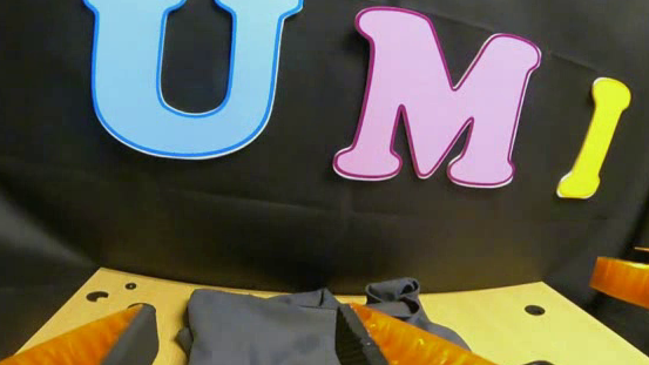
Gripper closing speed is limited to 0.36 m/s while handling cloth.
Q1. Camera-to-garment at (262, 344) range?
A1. Roughly 20.8 in.

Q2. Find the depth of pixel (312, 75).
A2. Roughly 21.4 in.

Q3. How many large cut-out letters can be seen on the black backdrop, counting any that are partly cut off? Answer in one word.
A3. Three

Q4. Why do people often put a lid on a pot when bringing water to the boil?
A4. A lid keeps the heat in, so the water boils faster.

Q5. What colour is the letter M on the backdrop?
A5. Pink with a purple edge

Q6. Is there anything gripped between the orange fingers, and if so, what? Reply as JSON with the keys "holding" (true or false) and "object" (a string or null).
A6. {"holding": false, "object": null}

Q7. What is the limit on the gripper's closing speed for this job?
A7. The gripper's closing speed is limited to 0.36 m/s.

